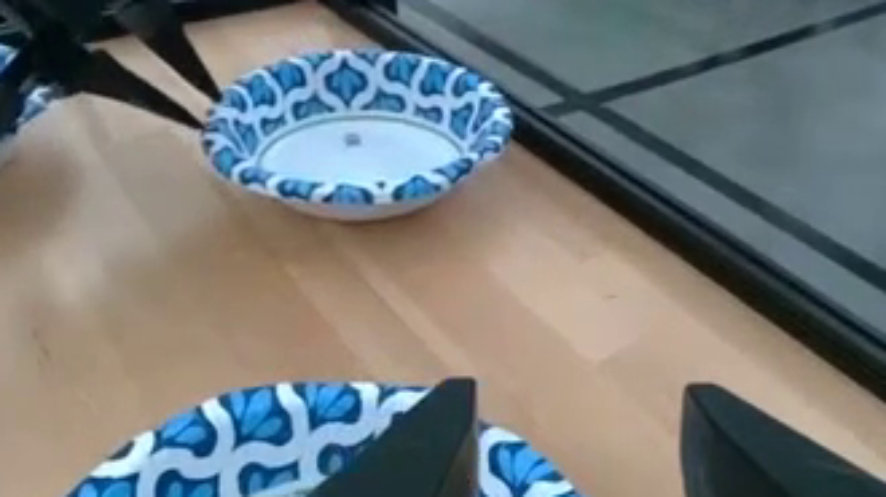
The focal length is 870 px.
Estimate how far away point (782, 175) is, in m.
2.23
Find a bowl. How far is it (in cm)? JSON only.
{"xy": [345, 132], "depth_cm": 57.5}
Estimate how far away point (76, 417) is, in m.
0.38
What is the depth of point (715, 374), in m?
0.42
